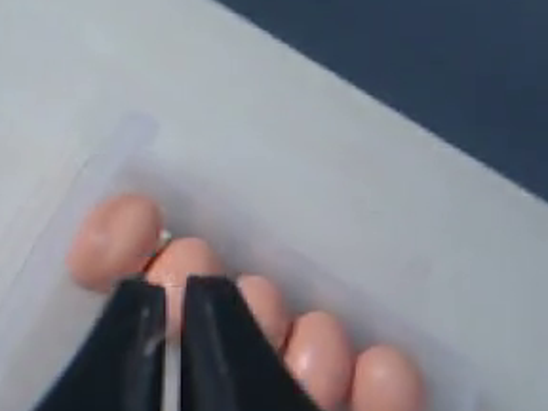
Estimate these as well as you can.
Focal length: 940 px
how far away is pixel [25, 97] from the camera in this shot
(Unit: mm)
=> 537 millimeters
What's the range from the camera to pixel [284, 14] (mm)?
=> 1072 millimeters
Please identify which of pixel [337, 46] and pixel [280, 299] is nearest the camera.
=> pixel [280, 299]
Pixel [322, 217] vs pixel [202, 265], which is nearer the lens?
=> pixel [202, 265]
